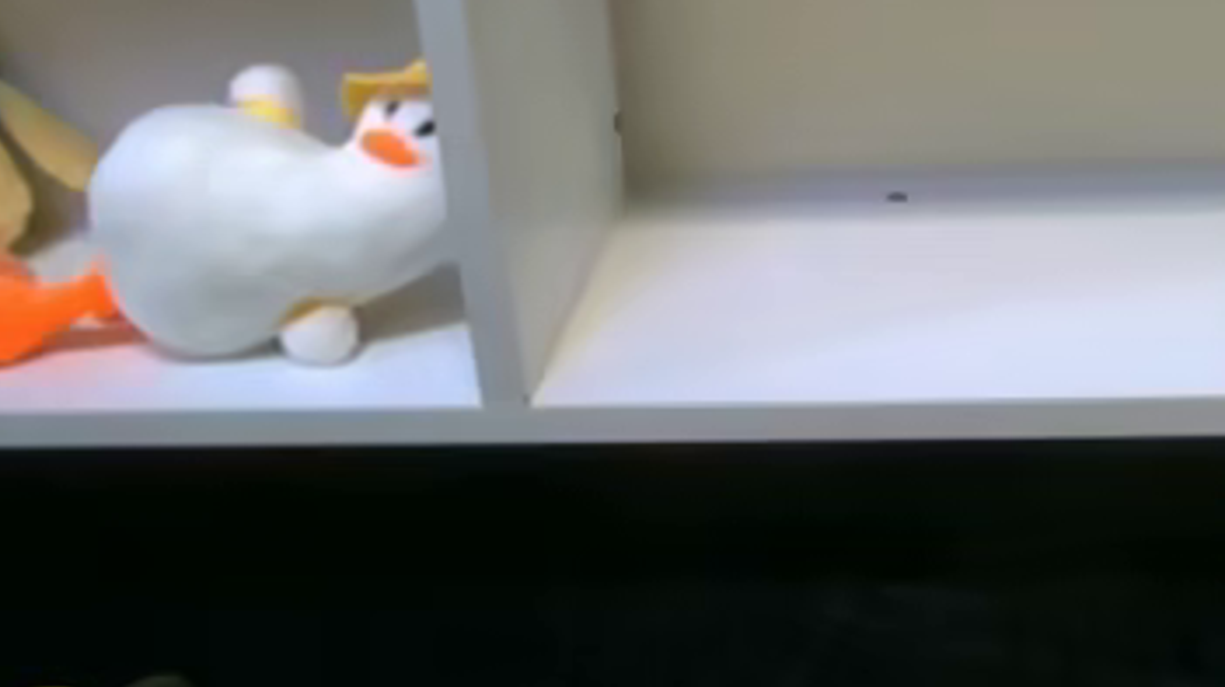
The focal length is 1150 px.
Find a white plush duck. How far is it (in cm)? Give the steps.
Position in the image: (266, 224)
Opposite edges: (190, 107), (195, 355)
Size in the image = √((195 - 190)² + (355 - 107)²) = 248 px
Physical size ≈ 7.3 cm
Distance from the camera = focal length · physical size / size in the image = 1150 · 7.3 / 248 = 33.9 cm
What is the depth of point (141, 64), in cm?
44.4
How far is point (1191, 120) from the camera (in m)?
0.459
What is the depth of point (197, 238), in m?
0.322
